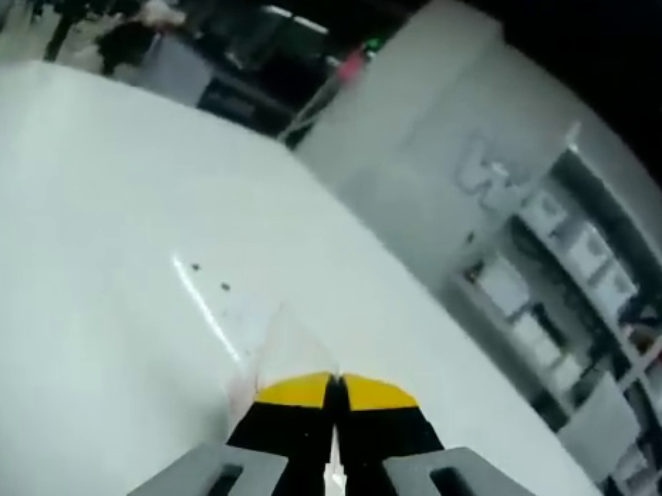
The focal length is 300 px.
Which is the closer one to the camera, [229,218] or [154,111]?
[229,218]

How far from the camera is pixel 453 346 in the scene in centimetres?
59.8

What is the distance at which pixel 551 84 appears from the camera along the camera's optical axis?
1793mm

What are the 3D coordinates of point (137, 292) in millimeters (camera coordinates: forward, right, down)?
(196, -149, 36)

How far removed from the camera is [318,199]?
2.400ft

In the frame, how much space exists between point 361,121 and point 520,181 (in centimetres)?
140.9

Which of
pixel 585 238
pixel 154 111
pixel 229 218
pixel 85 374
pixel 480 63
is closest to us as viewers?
pixel 85 374

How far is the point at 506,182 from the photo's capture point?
2069 millimetres

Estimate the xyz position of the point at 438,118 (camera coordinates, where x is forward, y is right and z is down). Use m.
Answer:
(2.225, 0.898, -1.067)

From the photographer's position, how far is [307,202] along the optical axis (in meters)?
0.654

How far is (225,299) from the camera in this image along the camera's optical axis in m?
0.265

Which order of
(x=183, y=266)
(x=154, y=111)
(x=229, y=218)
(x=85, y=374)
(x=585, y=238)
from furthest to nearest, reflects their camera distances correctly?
(x=585, y=238) > (x=154, y=111) > (x=229, y=218) > (x=183, y=266) > (x=85, y=374)

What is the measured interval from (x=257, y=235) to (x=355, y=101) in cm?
232.5

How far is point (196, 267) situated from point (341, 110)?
2.459 meters

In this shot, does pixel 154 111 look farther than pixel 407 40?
No

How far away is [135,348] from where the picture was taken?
16.2 centimetres

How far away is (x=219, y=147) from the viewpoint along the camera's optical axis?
0.539 m

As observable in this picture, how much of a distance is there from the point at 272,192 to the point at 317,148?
2099 mm

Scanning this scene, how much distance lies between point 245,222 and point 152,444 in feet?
1.029

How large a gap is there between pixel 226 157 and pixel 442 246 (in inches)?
81.88

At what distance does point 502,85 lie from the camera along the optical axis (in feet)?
6.504

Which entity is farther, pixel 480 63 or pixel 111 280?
pixel 480 63

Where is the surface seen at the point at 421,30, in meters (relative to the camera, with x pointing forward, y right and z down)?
(2.061, 0.810, -1.911)
